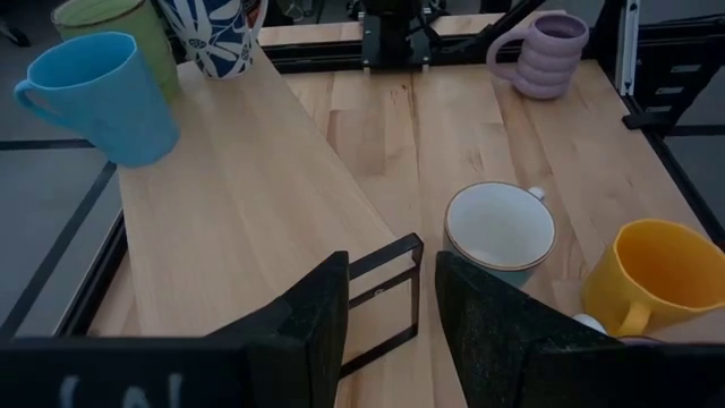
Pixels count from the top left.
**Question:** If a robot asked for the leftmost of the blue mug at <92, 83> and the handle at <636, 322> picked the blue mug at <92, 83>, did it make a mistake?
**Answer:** no

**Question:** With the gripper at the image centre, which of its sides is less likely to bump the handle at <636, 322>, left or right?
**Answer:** left

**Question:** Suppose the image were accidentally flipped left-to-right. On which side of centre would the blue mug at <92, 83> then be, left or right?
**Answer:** right

